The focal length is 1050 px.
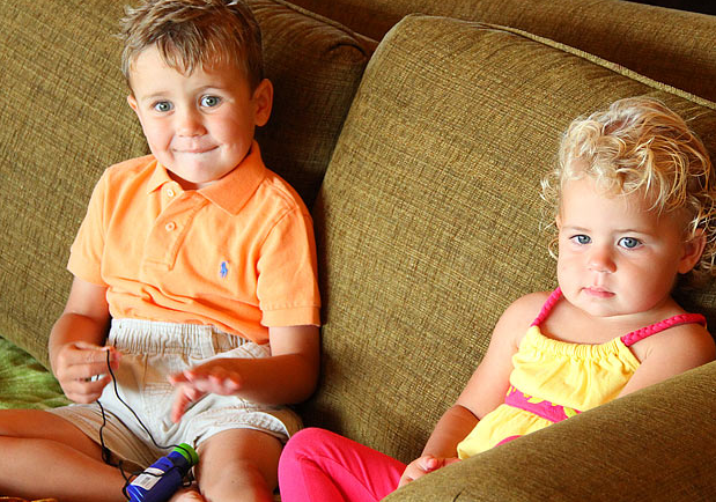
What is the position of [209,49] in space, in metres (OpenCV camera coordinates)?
(-0.22, -0.29, 1.52)

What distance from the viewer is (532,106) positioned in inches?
54.6

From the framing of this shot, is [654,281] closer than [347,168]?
Yes

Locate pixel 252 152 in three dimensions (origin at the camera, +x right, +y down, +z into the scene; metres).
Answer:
(-0.16, -0.15, 1.61)

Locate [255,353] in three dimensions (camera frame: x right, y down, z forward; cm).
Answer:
(-15, 15, 154)

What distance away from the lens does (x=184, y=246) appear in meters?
1.59

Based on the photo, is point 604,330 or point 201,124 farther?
point 201,124

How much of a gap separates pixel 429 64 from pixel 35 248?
2.48ft

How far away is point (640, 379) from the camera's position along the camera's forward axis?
118 cm

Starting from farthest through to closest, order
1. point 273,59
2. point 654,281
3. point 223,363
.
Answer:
point 273,59 → point 223,363 → point 654,281

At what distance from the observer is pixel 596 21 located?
65.1 inches

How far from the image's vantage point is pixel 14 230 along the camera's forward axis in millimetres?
1813

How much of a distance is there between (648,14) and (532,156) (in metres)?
0.42

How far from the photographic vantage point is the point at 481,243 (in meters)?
1.38

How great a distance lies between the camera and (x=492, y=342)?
1.34m

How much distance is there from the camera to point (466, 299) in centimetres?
139

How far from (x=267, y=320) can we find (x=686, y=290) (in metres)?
0.60

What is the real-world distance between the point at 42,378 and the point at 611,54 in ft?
3.51

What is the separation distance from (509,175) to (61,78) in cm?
86

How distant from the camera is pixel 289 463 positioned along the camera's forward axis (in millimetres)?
1382

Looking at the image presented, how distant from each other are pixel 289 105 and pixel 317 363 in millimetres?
420

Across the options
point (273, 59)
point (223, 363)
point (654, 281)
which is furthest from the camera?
point (273, 59)
